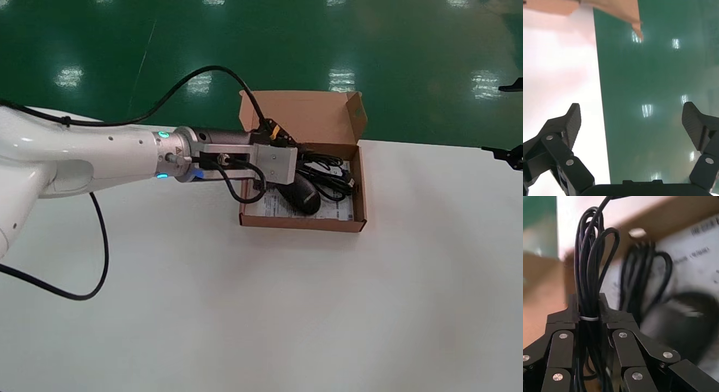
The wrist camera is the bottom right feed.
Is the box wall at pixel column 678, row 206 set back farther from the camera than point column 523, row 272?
No
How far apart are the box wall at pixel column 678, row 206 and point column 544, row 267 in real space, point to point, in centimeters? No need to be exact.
19 centimeters
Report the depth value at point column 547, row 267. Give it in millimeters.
Approximately 352 millimeters.
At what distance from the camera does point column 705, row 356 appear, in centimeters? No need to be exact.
27 centimeters.
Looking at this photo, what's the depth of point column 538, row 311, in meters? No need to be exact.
It's about 0.36 meters away.
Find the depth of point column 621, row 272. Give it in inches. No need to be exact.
The depth is 13 inches.
